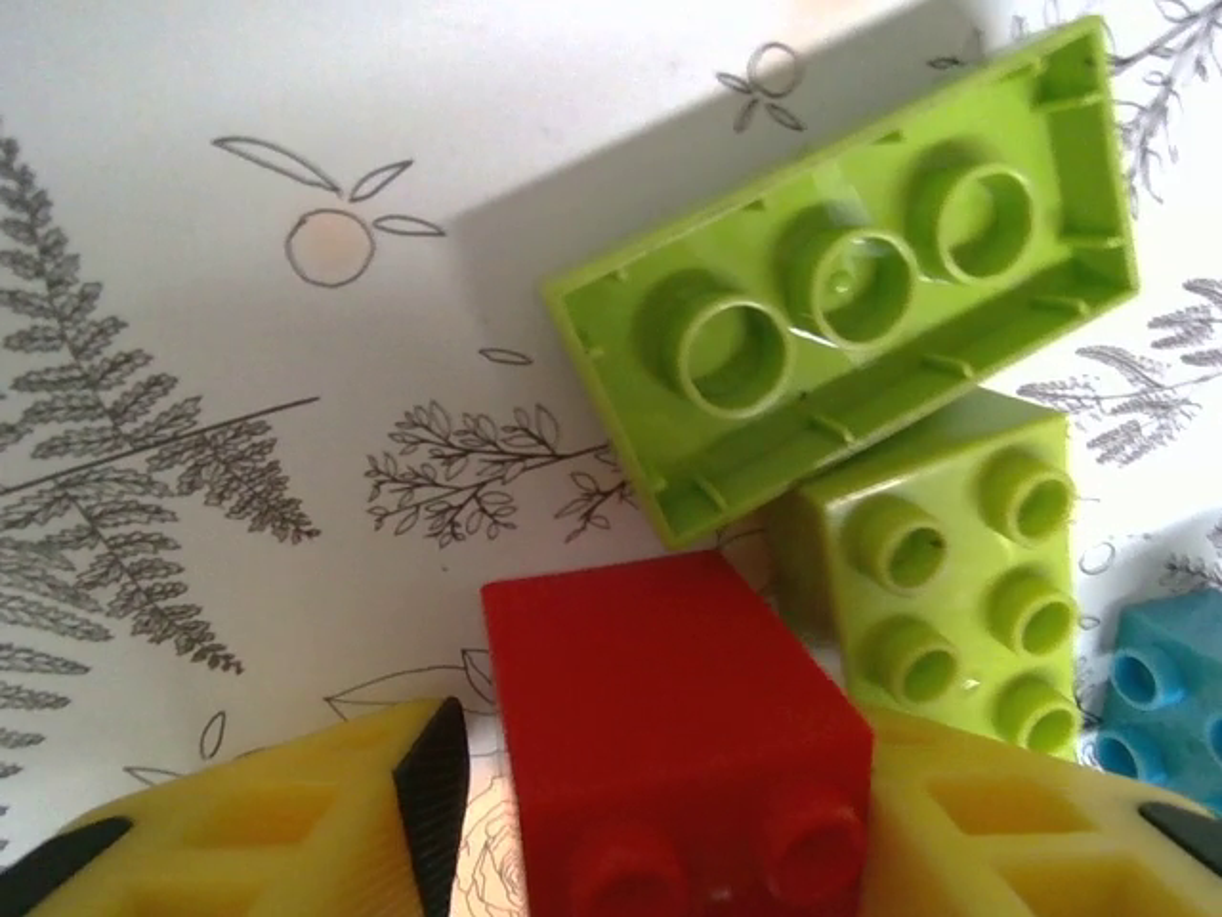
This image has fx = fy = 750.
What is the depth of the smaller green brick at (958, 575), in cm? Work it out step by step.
True size ≈ 3.3 cm
Endpoints: (799, 578), (1074, 574)
Size in pixels = √((1074 - 799)² + (578 - 574)²) = 275 px
Distance = focal length × true size / size in pixels = 750 × 3.3 / 275 = 9.0 cm
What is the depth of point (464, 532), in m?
0.090
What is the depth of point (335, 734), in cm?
7.9
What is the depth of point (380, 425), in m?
0.084
